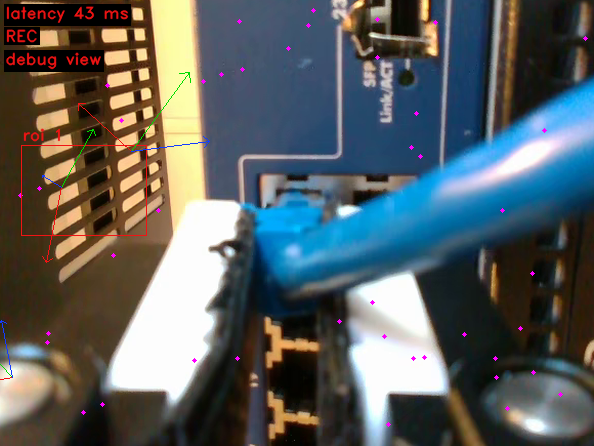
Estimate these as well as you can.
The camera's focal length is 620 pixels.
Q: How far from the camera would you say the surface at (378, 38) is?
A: 9.7 cm
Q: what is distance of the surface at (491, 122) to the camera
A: 9.8 cm
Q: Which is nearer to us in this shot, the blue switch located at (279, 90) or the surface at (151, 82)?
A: The blue switch located at (279, 90)
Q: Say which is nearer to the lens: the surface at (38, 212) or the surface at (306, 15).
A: The surface at (306, 15)
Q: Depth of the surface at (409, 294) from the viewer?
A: 8.2 cm
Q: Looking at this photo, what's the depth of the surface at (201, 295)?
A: 8.1 cm
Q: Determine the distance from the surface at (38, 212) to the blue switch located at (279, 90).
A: 27.2 cm
